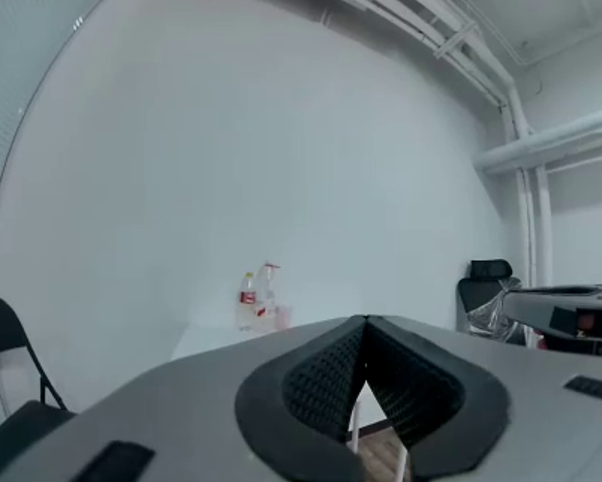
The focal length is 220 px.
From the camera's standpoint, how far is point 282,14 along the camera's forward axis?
111.3 centimetres

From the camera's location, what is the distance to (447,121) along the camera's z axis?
1.534 metres

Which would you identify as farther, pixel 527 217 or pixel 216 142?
pixel 527 217

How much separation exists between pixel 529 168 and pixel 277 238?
89.71 inches

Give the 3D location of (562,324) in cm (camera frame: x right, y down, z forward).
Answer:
(19.6, 7.8, 10.1)

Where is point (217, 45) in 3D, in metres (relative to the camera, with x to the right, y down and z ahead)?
(-0.535, -1.044, 1.003)

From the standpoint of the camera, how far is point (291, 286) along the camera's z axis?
109.9cm

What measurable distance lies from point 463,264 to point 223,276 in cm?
167.5

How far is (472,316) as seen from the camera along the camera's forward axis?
1.303 meters

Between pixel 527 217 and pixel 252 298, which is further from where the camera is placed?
pixel 527 217

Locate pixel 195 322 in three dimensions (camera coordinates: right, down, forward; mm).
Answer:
(-460, 352, 975)

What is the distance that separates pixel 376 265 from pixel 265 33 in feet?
5.173

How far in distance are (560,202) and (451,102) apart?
1419 millimetres

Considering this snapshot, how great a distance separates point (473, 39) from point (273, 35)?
5.100 ft

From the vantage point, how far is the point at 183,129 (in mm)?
966

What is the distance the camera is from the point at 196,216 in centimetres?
98.3

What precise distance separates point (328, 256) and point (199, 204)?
64.9 centimetres

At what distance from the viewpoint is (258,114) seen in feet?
3.502

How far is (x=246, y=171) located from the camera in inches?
41.20

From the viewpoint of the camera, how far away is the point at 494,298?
1.283 metres

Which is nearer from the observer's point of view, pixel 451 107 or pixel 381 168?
pixel 381 168
